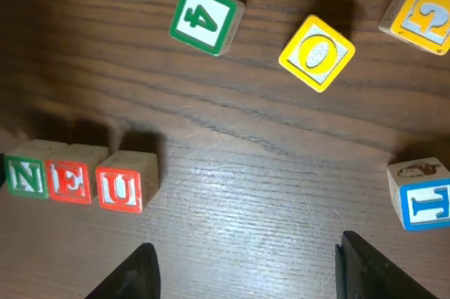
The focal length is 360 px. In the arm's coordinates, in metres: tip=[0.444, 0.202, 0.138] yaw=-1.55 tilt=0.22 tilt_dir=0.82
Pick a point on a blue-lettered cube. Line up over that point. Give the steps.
Blue-lettered cube: at (422, 182)
Where the gripper would land: (275, 131)
Gap right in the image ~ 0.084 m
Gap up in the image ~ -0.017 m
Image right, in the arm's axes = (cos(yaw), sin(yaw)) = (cos(-1.55), sin(-1.55)) = (0.021, -1.000)
Image up, in the arm's axes = (-sin(yaw), cos(yaw)) = (1.000, 0.021)
Move = gap right * image right + gap up * image up = 0.084 * (0.021, -1.000) + (-0.017) * (1.000, 0.021) = (-0.015, -0.084) m
New position = tip + move = (0.444, 0.202) + (-0.015, -0.084) = (0.429, 0.118) m
Distance to move = sqrt((-0.015)**2 + (-0.084)**2) = 0.085 m
Lined up before the move (within 0.02 m)? 0.085 >= 0.02, so no
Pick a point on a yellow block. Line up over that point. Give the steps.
Yellow block: at (320, 51)
Where the gripper would land: (275, 131)
Gap right in the image ~ 0.023 m
Gap up in the image ~ 0.053 m
Image right, in the arm's axes = (cos(yaw), sin(yaw)) = (cos(-1.55), sin(-1.55)) = (0.021, -1.000)
Image up, in the arm's axes = (-sin(yaw), cos(yaw)) = (1.000, 0.021)
Move = gap right * image right + gap up * image up = 0.023 * (0.021, -1.000) + 0.053 * (1.000, 0.021) = (0.053, -0.022) m
New position = tip + move = (0.444, 0.202) + (0.053, -0.022) = (0.497, 0.180) m
Distance to move = sqrt(0.053**2 + (-0.022)**2) = 0.057 m
Lined up before the move (within 0.02 m)? 0.057 >= 0.02, so no
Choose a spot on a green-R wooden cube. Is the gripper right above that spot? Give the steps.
Green-R wooden cube: at (209, 11)
Where the gripper would land: (275, 131)
Gap right in the image ~ -0.034 m
Gap up in the image ~ 0.072 m
Image right, in the arm's axes = (cos(yaw), sin(yaw)) = (cos(-1.55), sin(-1.55)) = (0.021, -1.000)
Image up, in the arm's axes = (-sin(yaw), cos(yaw)) = (1.000, 0.021)
Move = gap right * image right + gap up * image up = -0.034 * (0.021, -1.000) + 0.072 * (1.000, 0.021) = (0.071, 0.036) m
New position = tip + move = (0.444, 0.202) + (0.071, 0.036) = (0.515, 0.238) m
Distance to move = sqrt(0.071**2 + 0.036**2) = 0.080 m
Lined up (within 0.02 m)? 0.080 >= 0.02, so no
